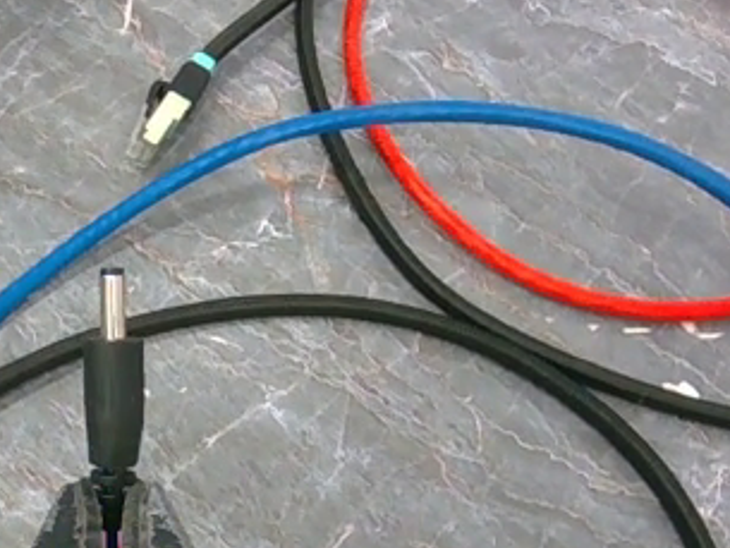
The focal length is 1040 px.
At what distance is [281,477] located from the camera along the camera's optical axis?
27.3 centimetres

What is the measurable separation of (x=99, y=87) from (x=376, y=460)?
0.15 m

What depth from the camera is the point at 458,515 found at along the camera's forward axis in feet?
0.92

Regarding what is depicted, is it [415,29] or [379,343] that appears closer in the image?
[379,343]

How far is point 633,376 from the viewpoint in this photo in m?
0.32

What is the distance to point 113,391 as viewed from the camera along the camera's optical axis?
139mm

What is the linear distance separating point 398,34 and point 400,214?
0.08 metres

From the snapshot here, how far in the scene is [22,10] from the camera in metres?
0.35

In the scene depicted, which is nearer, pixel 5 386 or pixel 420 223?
pixel 5 386

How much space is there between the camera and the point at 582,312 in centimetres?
32.9

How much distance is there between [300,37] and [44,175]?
103mm

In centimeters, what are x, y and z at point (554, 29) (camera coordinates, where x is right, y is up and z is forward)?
(6.3, 8.5, 39.9)

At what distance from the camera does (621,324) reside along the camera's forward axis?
33.0 cm

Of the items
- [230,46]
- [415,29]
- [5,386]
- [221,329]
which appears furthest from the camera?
[415,29]

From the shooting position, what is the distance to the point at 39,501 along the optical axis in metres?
0.25

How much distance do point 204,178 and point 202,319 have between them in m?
0.05

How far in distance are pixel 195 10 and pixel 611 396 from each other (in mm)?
187

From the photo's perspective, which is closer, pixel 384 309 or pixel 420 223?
pixel 384 309

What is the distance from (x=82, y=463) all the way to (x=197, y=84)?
128mm

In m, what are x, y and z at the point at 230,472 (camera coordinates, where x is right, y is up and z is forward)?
(-0.035, -0.052, 0.270)

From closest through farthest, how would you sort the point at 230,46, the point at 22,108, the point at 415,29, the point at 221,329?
1. the point at 221,329
2. the point at 22,108
3. the point at 230,46
4. the point at 415,29

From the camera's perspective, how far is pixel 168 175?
0.30m

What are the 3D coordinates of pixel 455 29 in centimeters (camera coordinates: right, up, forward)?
(2.9, 8.4, 38.8)
